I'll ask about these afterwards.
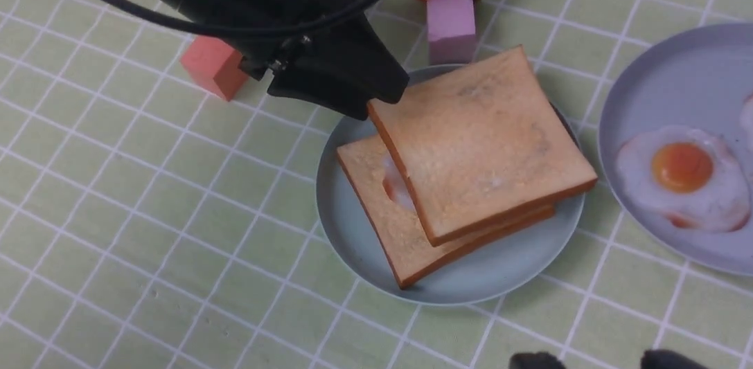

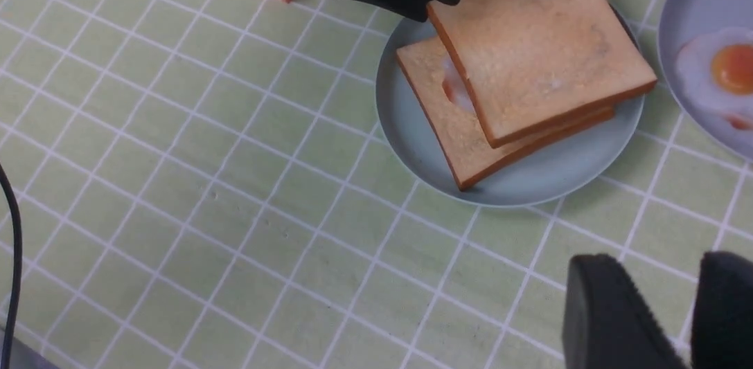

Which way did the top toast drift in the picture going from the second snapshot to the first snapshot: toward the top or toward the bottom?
toward the bottom
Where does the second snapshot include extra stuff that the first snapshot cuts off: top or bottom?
bottom
